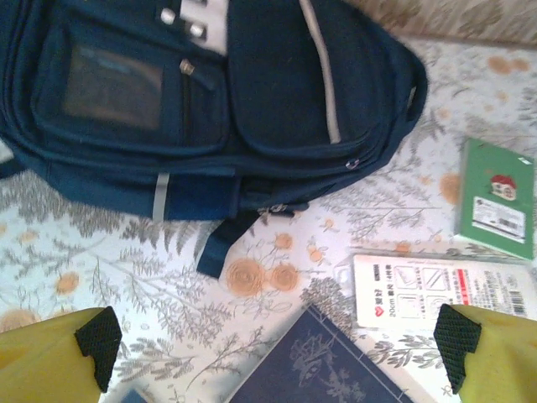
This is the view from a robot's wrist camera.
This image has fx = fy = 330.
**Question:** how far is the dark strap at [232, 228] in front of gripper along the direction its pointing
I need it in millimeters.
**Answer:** 226

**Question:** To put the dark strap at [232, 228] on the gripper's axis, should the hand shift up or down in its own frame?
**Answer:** down

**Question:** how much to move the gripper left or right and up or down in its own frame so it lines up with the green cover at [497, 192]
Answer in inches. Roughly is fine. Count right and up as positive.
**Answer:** (11, -4)

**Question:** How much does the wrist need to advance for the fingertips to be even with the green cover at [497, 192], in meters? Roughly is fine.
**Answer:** 0.30

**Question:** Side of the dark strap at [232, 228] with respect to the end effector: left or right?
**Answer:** left

